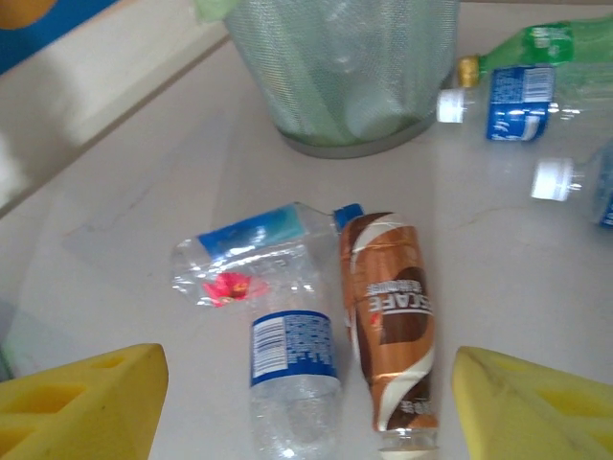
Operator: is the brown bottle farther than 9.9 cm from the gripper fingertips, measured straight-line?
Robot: Yes.
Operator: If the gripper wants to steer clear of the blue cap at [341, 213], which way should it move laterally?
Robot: left
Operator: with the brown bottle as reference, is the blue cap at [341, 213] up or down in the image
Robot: up
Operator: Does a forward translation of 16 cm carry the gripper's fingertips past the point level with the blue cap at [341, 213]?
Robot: No.
